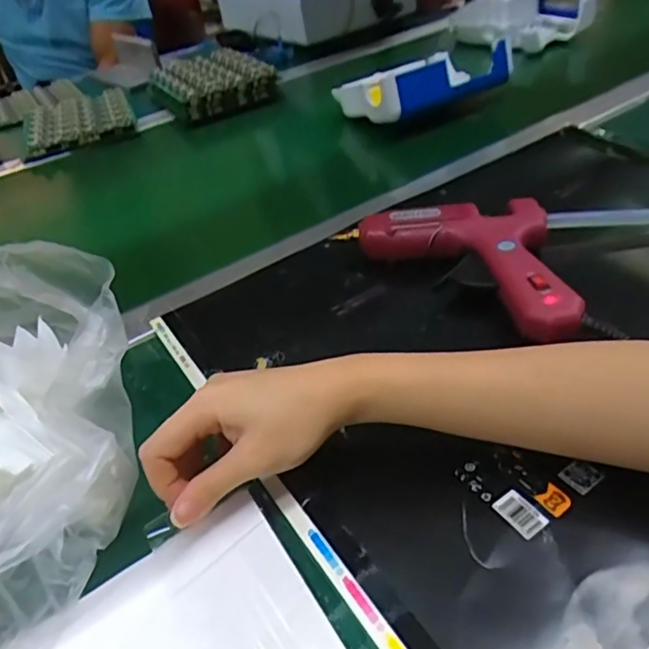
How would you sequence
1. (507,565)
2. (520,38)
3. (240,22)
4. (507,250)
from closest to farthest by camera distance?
1. (507,565)
2. (507,250)
3. (520,38)
4. (240,22)

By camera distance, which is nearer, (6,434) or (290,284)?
(6,434)

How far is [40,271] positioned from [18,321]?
0.205 feet

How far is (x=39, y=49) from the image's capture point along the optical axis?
1235 mm

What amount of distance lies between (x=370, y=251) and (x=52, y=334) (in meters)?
0.24

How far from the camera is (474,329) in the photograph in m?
0.39

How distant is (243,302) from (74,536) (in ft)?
0.70

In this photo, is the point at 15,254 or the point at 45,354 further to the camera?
the point at 45,354

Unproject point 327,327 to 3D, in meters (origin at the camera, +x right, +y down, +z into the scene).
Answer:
(0.002, 0.002, 0.409)

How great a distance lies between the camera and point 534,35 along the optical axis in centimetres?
87.9

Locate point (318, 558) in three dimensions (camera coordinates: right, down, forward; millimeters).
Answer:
(-3, 117, 276)

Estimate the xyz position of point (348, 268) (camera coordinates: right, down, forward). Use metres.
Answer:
(0.019, -0.046, 0.452)

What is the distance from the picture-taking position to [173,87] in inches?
31.35

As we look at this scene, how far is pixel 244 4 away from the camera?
103.5 cm

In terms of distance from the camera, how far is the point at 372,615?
25.2 cm

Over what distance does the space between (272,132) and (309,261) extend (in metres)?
0.75

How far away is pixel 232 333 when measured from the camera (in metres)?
0.41

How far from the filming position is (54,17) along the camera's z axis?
1.19 m

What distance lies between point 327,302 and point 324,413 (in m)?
0.17

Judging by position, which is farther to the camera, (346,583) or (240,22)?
(240,22)

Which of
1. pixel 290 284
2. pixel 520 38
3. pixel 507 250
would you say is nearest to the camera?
pixel 507 250

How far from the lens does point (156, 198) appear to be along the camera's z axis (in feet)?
4.58

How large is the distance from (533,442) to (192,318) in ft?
0.85
